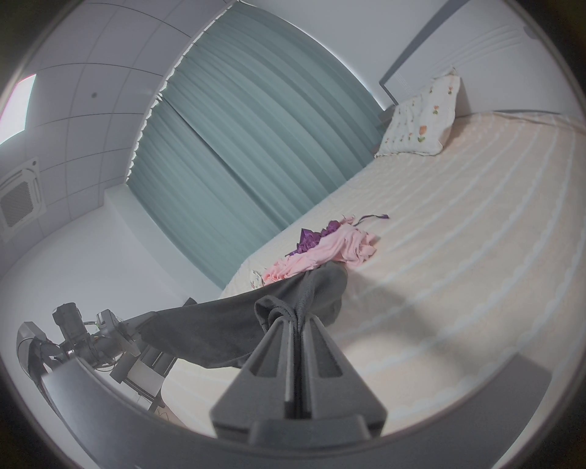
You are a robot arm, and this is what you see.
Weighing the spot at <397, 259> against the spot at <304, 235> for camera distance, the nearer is the spot at <397, 259>.
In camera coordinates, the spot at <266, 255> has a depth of 47 inches.
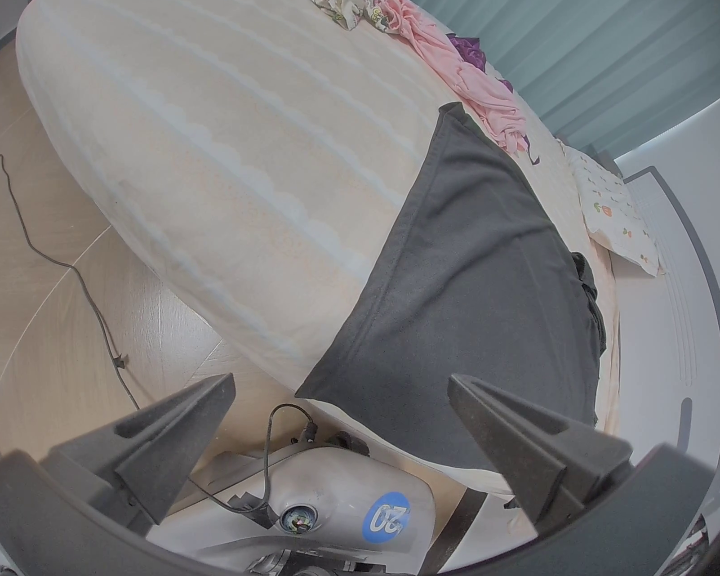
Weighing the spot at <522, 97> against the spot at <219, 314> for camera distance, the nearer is the spot at <219, 314>.
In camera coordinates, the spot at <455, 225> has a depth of 8 inches.
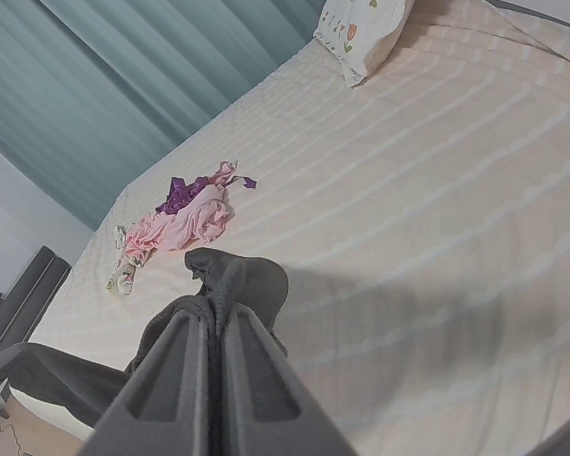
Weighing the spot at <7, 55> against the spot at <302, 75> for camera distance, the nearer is the spot at <302, 75>.
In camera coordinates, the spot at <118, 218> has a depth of 56 inches.
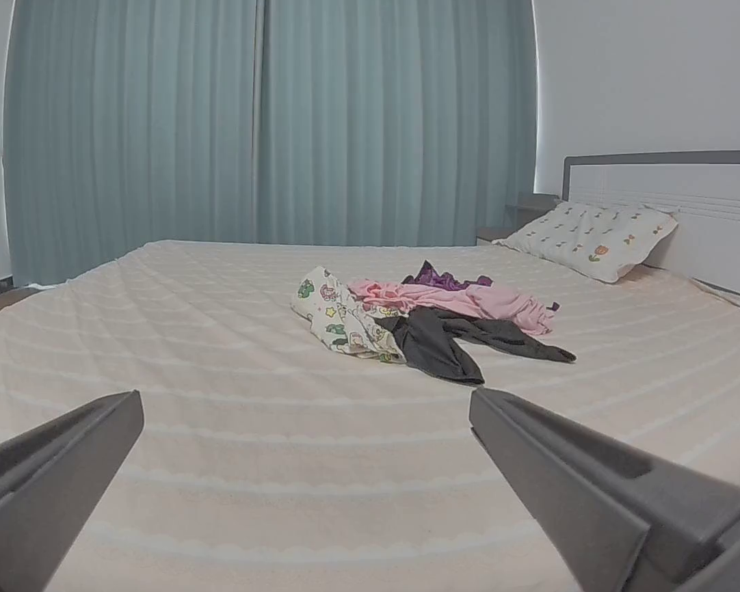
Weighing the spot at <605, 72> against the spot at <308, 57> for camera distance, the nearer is the spot at <605, 72>.
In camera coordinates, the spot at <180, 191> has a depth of 64 inches.
